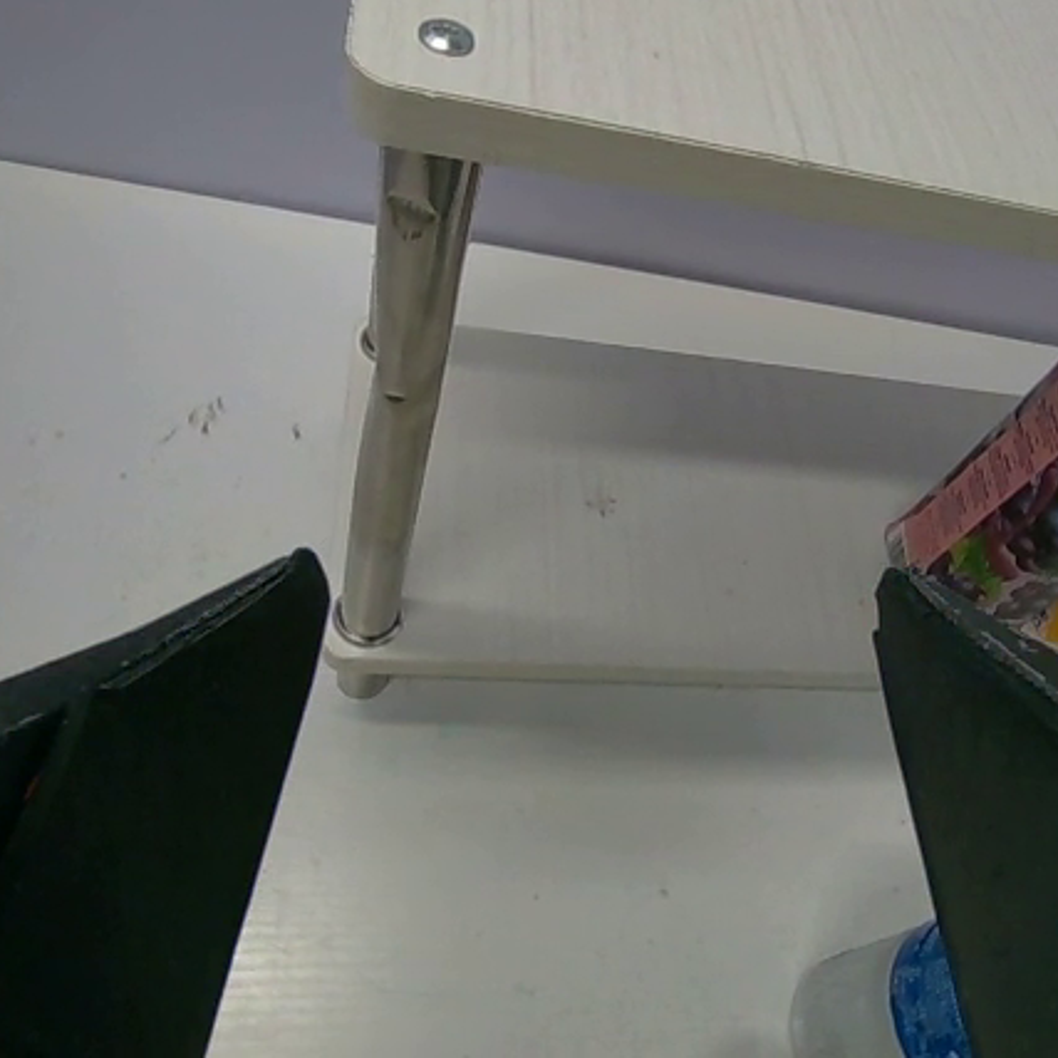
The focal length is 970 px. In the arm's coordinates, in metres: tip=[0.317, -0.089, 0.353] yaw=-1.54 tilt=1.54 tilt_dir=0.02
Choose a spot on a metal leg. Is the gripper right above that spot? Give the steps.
Metal leg: at (427, 192)
Spot straight below the gripper: (389, 976)
Gap right in the picture ≈ -0.040 m (measured in the arm's xy plane; from this camera angle, the point appears right of the landing spot)
Gap up in the picture ≈ 0.114 m
Picture right, in the arm's axes = (cos(yaw), sin(yaw)) = (cos(-1.54), sin(-1.54)) = (0.031, -1.000)
Picture up, in the arm's axes = (-sin(yaw), cos(yaw)) = (1.000, 0.031)
Move = gap right × picture right + gap up × picture up = -0.040 × (0.031, -1.000) + 0.114 × (1.000, 0.031) = (0.113, 0.044) m
Goal = tip + move = (0.317, -0.089) + (0.113, 0.044) = (0.430, -0.045) m
Length of the move = √(0.113² + 0.044²) = 0.121 m
Lined up (within 0.02 m)? 0.121 ≥ 0.02, so no
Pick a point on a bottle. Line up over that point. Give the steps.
Bottle: at (883, 997)
Spot straight below the gripper: (389, 976)
Gap right in the picture ≈ 0.184 m
Gap up in the picture ≈ -0.011 m
Picture right, in the arm's axes = (cos(yaw), sin(yaw)) = (cos(-1.54), sin(-1.54)) = (0.031, -1.000)
Picture up, in the arm's axes = (-sin(yaw), cos(yaw)) = (1.000, 0.031)
Move = gap right × picture right + gap up × picture up = 0.184 × (0.031, -1.000) + (-0.011) × (1.000, 0.031) = (-0.005, -0.184) m
Goal = tip + move = (0.317, -0.089) + (-0.005, -0.184) = (0.312, -0.273) m
Length of the move = √((-0.005)² + (-0.184)²) = 0.184 m
Lined up to begin with (within 0.02 m)? 0.184 ≥ 0.02, so no
